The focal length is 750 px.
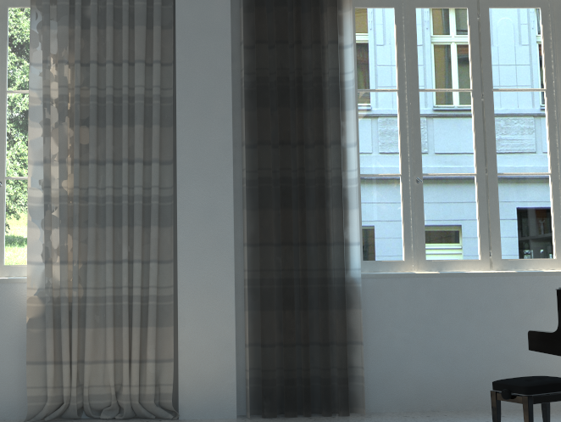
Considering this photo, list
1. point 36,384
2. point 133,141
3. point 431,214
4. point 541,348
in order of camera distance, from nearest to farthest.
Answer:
point 541,348 → point 36,384 → point 133,141 → point 431,214

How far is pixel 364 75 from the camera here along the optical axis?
5.40 m

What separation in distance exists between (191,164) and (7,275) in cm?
146

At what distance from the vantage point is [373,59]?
17.8 feet

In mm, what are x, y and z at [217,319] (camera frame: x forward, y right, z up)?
(4881, -412, -707)

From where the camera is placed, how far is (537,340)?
142 inches

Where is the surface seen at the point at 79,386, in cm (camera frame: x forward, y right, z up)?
(479, -131, -114)

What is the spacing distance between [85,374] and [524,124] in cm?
350

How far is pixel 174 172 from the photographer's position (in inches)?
199

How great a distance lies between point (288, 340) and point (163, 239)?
1058 mm

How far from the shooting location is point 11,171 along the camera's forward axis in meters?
5.04

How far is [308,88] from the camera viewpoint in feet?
17.1

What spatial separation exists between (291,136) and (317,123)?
0.20 m

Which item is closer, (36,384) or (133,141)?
(36,384)

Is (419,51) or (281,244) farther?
(419,51)

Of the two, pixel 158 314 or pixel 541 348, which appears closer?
pixel 541 348

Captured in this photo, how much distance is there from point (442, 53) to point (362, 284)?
5.78 feet

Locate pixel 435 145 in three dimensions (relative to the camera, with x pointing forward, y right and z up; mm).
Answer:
(5400, 1085, 460)

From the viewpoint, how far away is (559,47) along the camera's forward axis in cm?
557

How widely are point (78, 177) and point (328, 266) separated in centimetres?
177

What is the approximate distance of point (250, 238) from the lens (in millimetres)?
5063

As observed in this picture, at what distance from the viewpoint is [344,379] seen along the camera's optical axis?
492cm

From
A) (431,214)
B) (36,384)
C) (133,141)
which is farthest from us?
(431,214)
